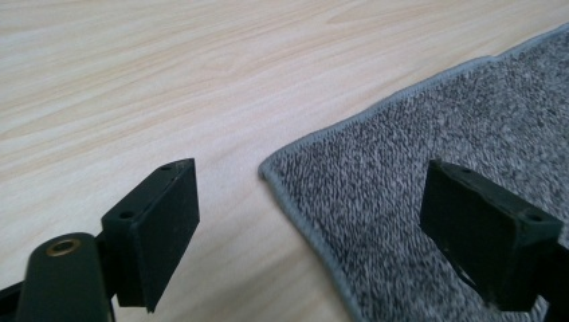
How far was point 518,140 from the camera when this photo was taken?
16.3 cm

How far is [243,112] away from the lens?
0.480 feet

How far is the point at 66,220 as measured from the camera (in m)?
0.114

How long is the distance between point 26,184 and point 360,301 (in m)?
0.143

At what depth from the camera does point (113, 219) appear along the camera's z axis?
6.1cm

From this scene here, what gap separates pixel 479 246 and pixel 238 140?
10.2 cm

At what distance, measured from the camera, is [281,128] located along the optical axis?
14.5 cm

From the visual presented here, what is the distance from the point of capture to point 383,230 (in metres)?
0.129

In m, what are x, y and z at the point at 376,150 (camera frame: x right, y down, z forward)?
(0.046, -0.005, 0.147)

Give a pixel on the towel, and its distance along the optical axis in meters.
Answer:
(416, 167), 0.146 meters

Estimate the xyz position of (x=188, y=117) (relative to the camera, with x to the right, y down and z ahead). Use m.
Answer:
(-0.047, -0.021, 0.141)

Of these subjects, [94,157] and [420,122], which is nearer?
[94,157]

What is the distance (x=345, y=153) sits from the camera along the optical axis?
0.472ft

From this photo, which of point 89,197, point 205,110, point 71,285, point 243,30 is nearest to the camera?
point 71,285

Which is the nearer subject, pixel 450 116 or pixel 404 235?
pixel 404 235

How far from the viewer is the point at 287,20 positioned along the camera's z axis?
0.179 meters

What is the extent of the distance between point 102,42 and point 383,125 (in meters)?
0.155
